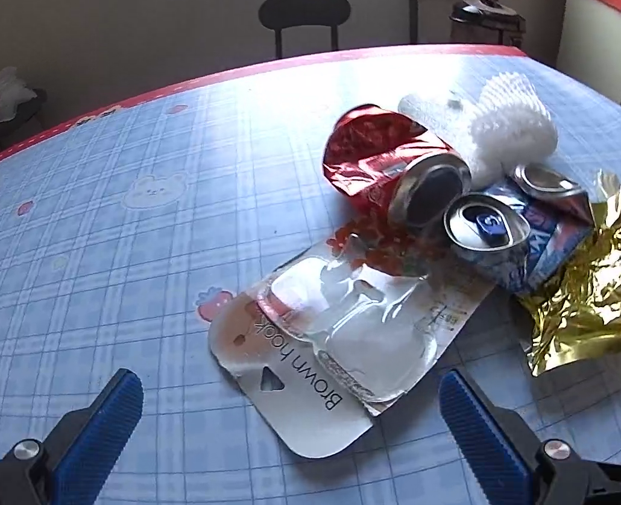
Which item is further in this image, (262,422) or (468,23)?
(468,23)

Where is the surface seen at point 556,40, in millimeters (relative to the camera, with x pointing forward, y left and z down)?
(1372, -1284, -1107)

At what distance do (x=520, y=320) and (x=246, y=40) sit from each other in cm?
125.8

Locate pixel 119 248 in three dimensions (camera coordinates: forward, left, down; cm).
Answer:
(27.2, 15.4, -0.5)

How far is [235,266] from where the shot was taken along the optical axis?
24.6 cm

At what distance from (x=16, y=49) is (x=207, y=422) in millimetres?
1364

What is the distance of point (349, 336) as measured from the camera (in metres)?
0.192

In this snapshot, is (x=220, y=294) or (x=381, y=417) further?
(x=220, y=294)

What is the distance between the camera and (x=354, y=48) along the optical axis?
127.1 centimetres

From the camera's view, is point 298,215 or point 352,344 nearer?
point 352,344

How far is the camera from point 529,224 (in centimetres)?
19.2

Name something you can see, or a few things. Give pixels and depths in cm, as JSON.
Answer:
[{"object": "blue can", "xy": [497, 233], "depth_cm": 19.0}, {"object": "blister pack", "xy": [328, 348], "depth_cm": 18.9}, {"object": "gold foil wrapper", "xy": [600, 282], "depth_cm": 18.0}, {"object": "crushed red can", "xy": [389, 161], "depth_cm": 23.7}]

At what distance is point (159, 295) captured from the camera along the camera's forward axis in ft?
0.774

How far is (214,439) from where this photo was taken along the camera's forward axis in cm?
17.0

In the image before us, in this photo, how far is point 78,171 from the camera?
0.366 meters

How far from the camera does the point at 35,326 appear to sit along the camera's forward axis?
226 millimetres

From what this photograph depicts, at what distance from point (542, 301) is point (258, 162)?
253 millimetres

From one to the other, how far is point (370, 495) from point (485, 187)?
22.6 centimetres
